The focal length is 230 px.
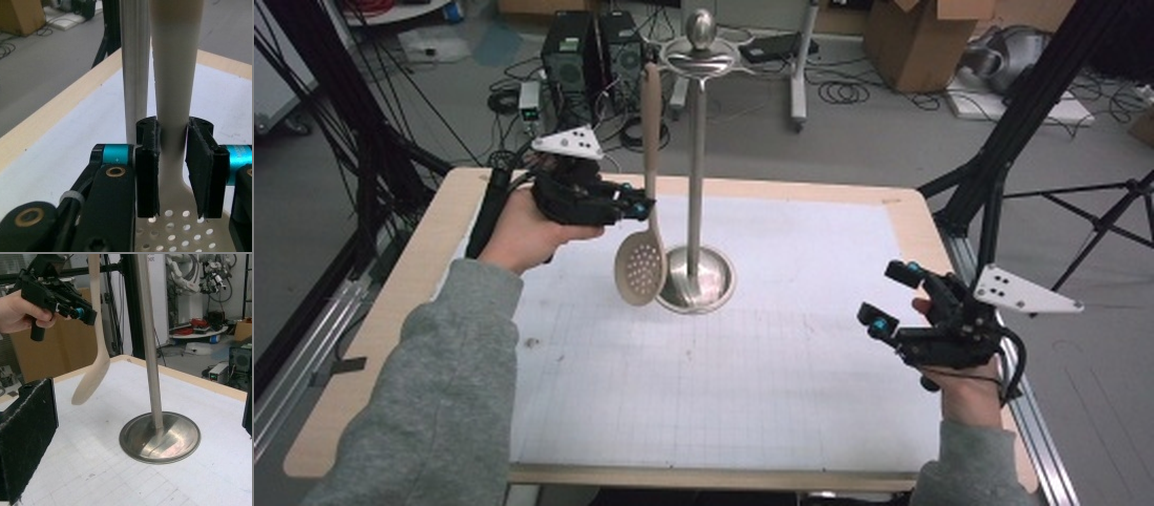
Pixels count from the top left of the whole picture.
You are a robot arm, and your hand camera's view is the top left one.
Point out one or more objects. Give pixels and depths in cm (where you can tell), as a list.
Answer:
- pole [134, 63]: 15.0 cm
- handle [174, 63]

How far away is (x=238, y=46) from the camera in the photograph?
1.89 meters

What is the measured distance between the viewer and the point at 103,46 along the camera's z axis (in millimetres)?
1387

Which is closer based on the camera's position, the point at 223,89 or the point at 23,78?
the point at 223,89

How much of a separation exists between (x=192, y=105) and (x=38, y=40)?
1.84 metres

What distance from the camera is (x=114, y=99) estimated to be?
468 mm

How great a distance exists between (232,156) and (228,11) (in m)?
2.90

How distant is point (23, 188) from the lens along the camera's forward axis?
1.116ft

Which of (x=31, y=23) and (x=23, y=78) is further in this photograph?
(x=31, y=23)

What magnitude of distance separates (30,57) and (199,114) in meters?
1.65

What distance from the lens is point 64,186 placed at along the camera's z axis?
0.34m

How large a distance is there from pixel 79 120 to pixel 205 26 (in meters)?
2.17

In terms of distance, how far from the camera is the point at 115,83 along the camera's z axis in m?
0.50

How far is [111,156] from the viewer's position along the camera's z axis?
81 millimetres

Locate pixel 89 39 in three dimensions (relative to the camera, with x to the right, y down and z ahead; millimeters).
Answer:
(-298, -727, 1949)

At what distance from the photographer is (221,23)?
7.263ft

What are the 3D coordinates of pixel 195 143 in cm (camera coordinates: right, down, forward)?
(2.8, 0.7, 8.7)

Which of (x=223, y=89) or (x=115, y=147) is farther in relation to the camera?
(x=223, y=89)
